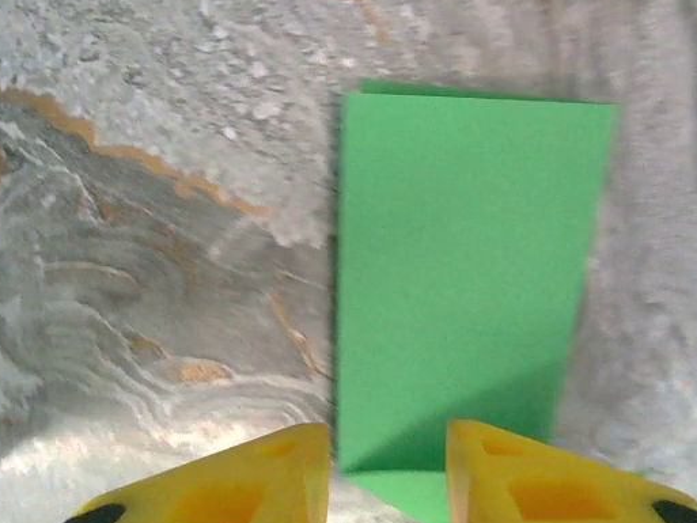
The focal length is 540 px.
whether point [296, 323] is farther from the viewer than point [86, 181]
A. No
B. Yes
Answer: B
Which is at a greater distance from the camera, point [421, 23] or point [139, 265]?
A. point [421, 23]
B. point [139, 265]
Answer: A
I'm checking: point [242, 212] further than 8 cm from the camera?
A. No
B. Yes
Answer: B
